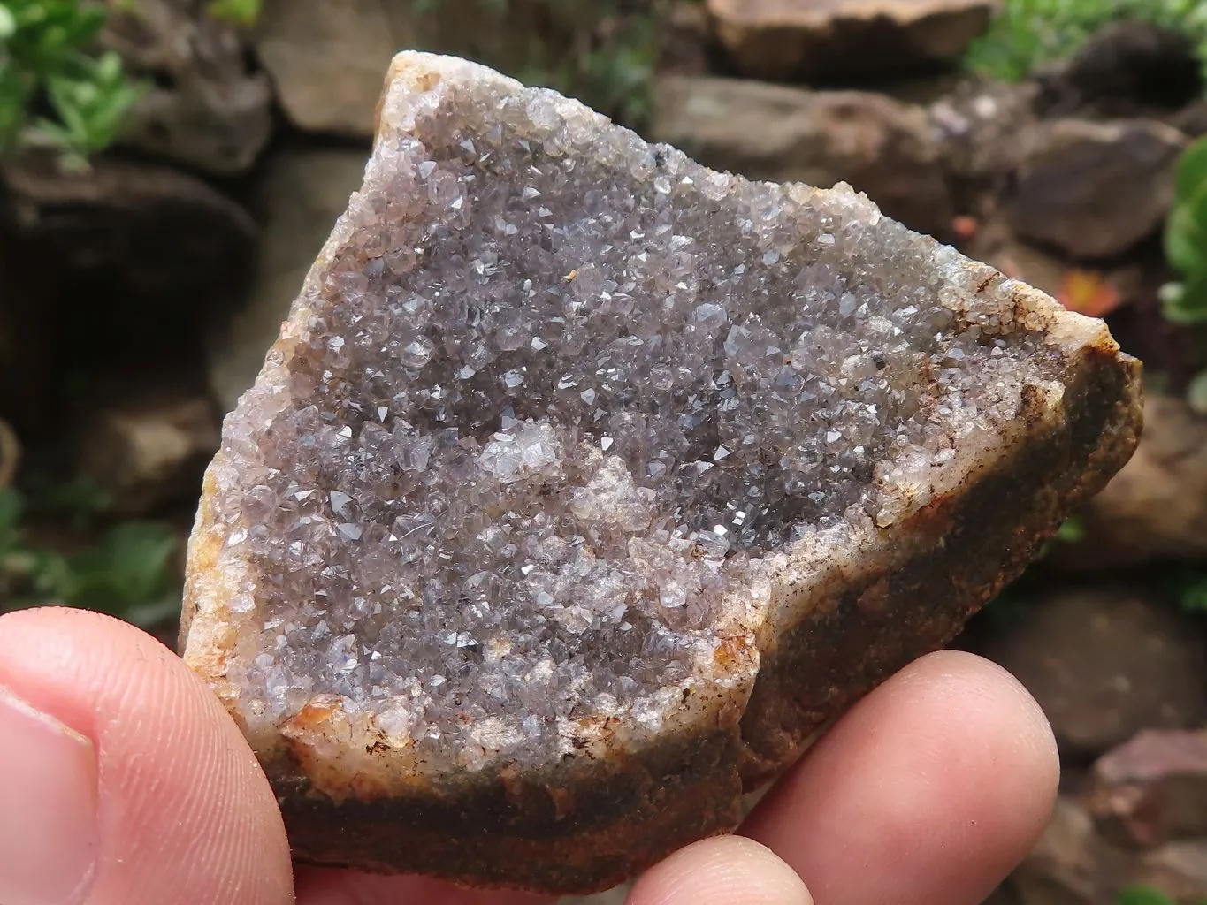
- I'd like the distance from the camera to the green leaf at 123,568. I need it in m.
= 0.735
- I'd like the distance from the camera to the gray rock at 811,140. I need it in m.
= 0.892
- I'd like the distance from the camera to the surface at 759,292. I need it in m.
= 0.428
- I'd like the distance from the camera to the surface at 225,533. I need it in m.
= 0.408
- I'd like the distance from the camera to the surface at 1198,710. I need it in m.
= 0.789
- I'd like the distance from the camera to the surface at 8,350. I need it in m.
= 0.794
- Taking depth into account, what's the distance between the green leaf at 123,568 and the gray rock at 811,140 (m)?
= 0.470
